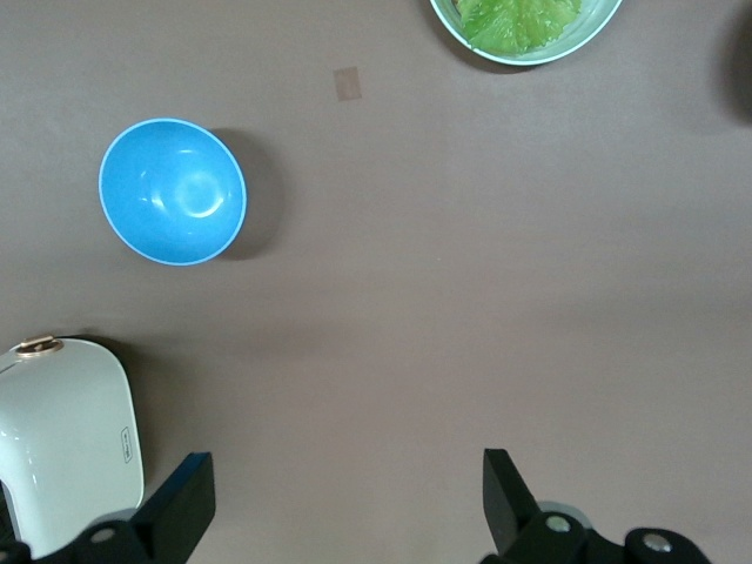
Input: What is the projected distance from the fingertips to the white appliance near (72, 469) along the approach direction? Give it in centimeters. Tell me briefly.
Output: It's 23.9 centimeters.
Input: Up-down offset from the TCP line to the white appliance near (72, 469), per the wrist camera? Give it in centimeters. Tell me briefly.
Output: Offset is 12.7 centimeters down.
Input: The white appliance near (72, 469) — left of the gripper or not?
Output: yes
